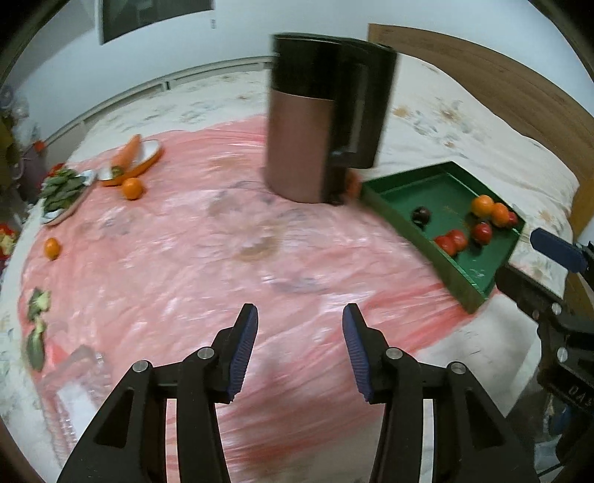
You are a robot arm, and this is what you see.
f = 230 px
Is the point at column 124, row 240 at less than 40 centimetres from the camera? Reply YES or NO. YES.
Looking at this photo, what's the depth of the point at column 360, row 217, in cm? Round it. 29 centimetres.
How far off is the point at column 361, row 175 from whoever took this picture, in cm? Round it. 36 centimetres.
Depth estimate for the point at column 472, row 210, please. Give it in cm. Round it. 31 centimetres.
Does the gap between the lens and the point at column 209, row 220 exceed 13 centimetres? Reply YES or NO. YES.
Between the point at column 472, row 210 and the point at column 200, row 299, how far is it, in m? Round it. 0.43 metres.
